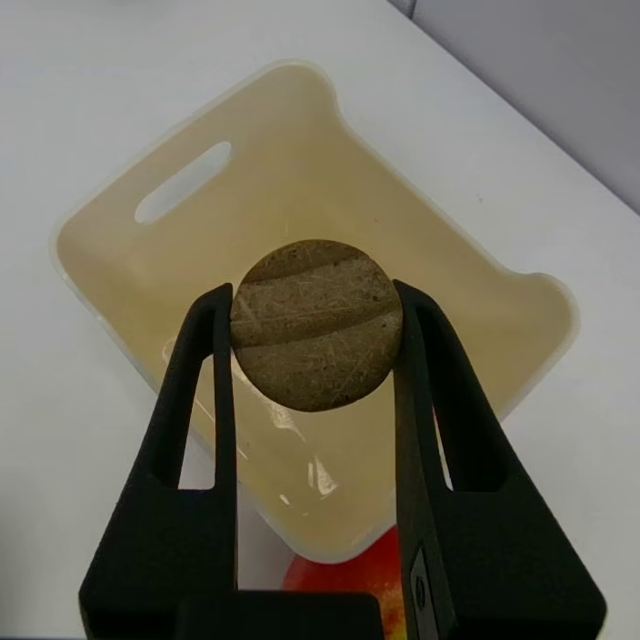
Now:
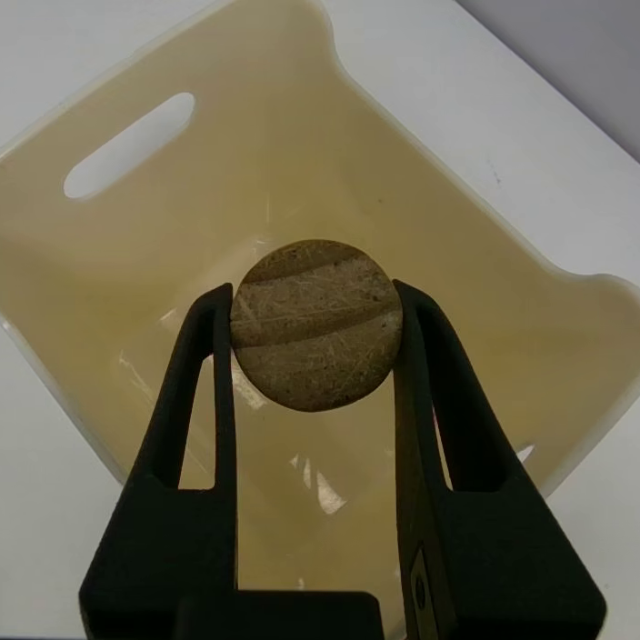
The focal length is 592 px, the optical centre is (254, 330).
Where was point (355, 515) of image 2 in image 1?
[347, 497]
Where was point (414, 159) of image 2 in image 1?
[394, 196]
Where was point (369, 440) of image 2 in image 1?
[359, 434]
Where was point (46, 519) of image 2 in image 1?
[87, 503]
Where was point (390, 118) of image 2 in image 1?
[374, 161]
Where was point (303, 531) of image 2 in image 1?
[303, 511]
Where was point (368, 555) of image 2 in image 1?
[359, 530]
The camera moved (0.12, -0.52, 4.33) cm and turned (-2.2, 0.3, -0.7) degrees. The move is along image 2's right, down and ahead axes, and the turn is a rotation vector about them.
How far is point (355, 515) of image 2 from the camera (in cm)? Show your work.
Same point in image 1: (347, 497)
Lens distortion: small
Corrected for the turn = (347, 497) rotated by (2.2, -0.3, 0.7) degrees = (341, 474)
Parallax in y = 474 − 515 = -41 px
Pixels from centre = 474 − 330 = 144 px
Depth = (focal length × move down − pixels from centre × move ahead) / parallax = (592 × (-0.52) − 144 × 4.33) / (-41) = (-307.84 − 623.52) / (-41) = -931.36 / (-41) = 22.7 cm
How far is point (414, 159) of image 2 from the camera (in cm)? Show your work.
Same point in image 1: (394, 196)
Lens distortion: small
Corrected for the turn = (394, 196) rotated by (2.2, -0.3, 0.7) degrees = (394, 174)
Parallax in x = 394 − 414 = -20 px
Pixels from centre = 394 − 254 = 140 px
Depth = (focal length × move right − pixels from centre × move ahead) / parallax = (592 × 0.12 − 140 × 4.33) / (-20) = (71.04 − 606.2) / (-20) = -535.16 / (-20) = 26.8 cm
